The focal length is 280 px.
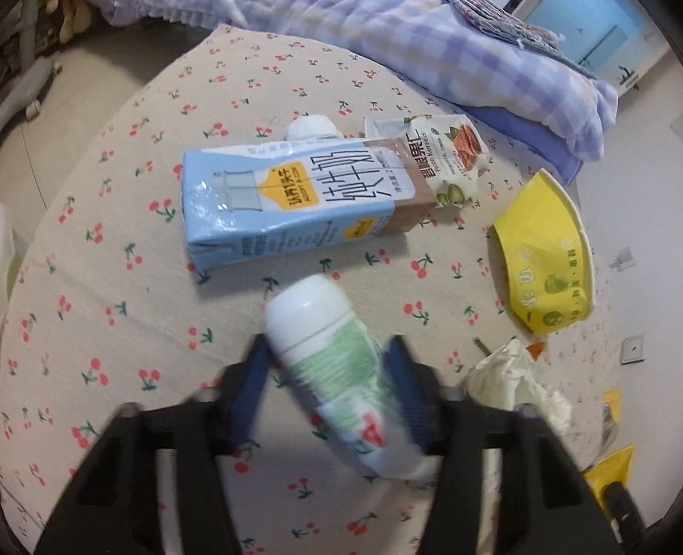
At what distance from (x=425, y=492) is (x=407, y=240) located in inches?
6.12

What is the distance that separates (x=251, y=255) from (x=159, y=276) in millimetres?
48

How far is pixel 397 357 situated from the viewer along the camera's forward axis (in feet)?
0.35

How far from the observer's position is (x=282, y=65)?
187mm

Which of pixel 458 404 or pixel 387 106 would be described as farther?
pixel 387 106

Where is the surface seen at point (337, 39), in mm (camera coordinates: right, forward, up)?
(-1, 236, 283)

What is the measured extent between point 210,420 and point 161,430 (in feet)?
0.06

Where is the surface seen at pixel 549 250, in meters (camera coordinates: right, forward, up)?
(0.148, 0.153, 0.018)

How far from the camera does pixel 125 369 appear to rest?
9.3 centimetres

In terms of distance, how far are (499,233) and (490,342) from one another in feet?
0.26

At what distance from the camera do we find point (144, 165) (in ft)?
0.41

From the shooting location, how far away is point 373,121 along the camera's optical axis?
6.99 inches

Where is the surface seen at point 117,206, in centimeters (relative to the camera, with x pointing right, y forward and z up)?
(-12.7, 11.4, 4.0)

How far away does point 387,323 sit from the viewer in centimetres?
14.4

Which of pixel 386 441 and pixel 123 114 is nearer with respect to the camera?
pixel 386 441

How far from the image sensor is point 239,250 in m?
0.11

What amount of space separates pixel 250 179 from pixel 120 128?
14.4 cm

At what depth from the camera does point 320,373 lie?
0.340 ft

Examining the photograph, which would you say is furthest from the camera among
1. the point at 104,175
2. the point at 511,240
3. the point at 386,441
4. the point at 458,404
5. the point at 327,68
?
the point at 327,68

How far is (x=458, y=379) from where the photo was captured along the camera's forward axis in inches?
5.83

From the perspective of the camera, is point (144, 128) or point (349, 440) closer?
point (349, 440)

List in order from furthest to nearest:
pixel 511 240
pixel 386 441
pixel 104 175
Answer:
pixel 511 240, pixel 104 175, pixel 386 441
